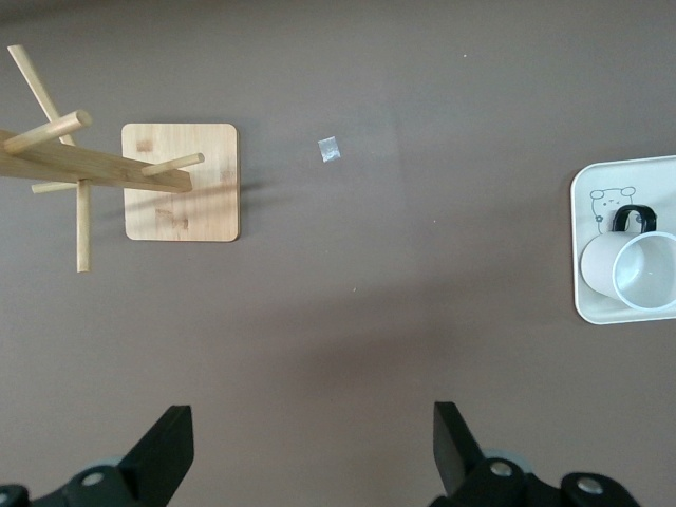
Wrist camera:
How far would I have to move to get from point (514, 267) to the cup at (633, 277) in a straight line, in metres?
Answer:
About 0.164m
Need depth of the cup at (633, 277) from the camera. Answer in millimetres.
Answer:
About 560mm
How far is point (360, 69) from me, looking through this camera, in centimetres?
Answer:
About 54.4cm
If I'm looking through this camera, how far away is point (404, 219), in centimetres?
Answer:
About 56.3cm
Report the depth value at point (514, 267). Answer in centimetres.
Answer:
About 56.4cm
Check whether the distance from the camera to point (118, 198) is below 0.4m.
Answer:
No
